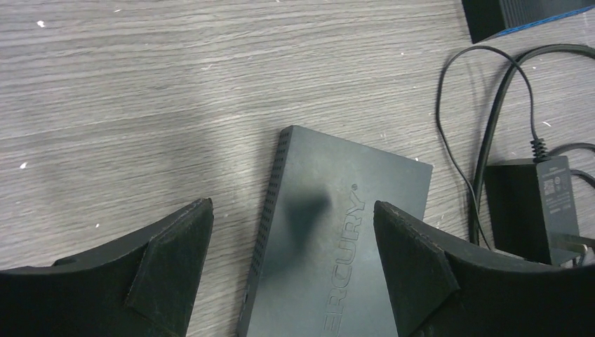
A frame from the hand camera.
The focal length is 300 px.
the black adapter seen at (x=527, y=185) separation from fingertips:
17 cm.
